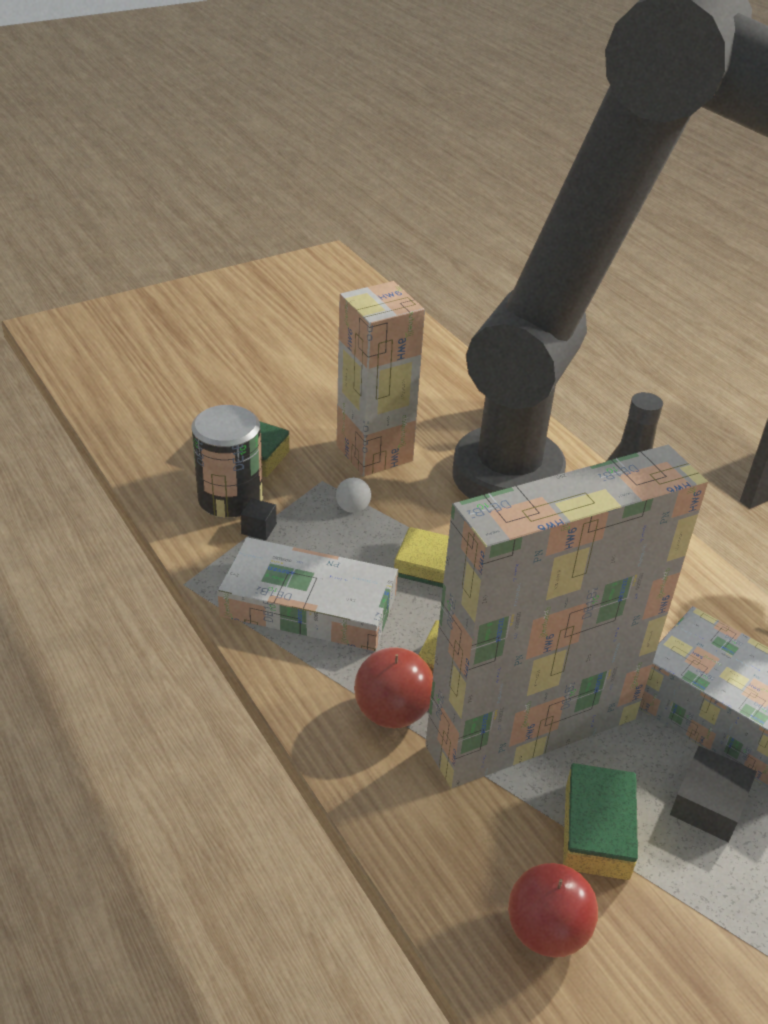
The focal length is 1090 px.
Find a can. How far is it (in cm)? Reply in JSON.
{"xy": [227, 459], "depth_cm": 116.9}
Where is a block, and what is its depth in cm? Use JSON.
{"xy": [258, 519], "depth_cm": 118.5}
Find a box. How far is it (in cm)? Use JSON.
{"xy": [555, 608], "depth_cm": 86.1}
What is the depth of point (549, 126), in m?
4.147
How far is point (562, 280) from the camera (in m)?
1.079
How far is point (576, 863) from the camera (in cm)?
89.9
